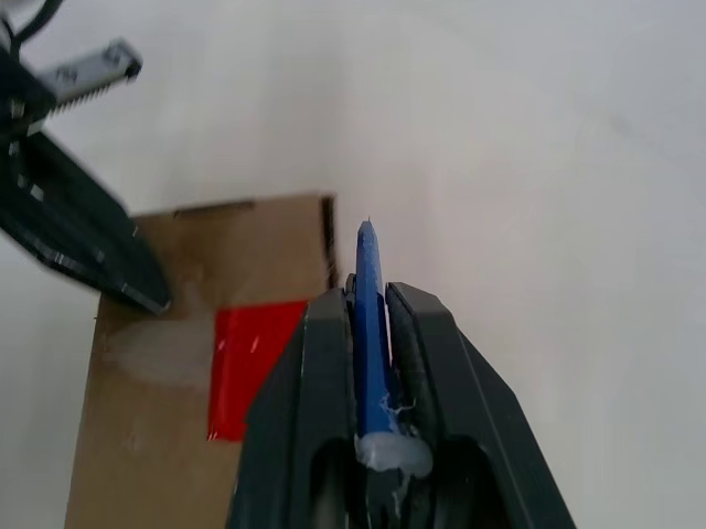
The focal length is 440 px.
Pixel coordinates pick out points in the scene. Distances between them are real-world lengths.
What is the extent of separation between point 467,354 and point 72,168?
0.489 feet

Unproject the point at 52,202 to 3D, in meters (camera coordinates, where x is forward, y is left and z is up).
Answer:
(0.142, 0.096, 0.020)

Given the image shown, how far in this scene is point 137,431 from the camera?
144 mm

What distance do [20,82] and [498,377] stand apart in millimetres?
163

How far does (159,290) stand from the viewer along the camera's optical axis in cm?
15.5

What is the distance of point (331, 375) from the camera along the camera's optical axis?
64mm

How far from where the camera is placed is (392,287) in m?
0.089

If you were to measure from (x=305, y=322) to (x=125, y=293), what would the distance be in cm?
9.8

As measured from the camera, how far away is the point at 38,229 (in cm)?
13.9

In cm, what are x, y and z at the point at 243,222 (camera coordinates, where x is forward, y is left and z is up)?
(17.5, 4.1, 1.6)

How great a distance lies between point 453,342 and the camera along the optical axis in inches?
2.74

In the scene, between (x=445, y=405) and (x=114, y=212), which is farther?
(x=114, y=212)

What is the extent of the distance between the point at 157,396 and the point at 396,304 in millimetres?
108

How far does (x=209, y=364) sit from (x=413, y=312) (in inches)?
3.97

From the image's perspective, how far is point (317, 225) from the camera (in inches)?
6.81

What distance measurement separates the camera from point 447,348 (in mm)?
68

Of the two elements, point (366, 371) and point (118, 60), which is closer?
point (366, 371)

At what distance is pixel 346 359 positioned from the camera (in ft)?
0.219

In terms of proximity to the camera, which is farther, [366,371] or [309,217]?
[309,217]

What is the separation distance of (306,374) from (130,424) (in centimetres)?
11.1

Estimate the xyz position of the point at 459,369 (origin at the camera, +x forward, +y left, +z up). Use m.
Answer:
(0.065, -0.017, -0.016)
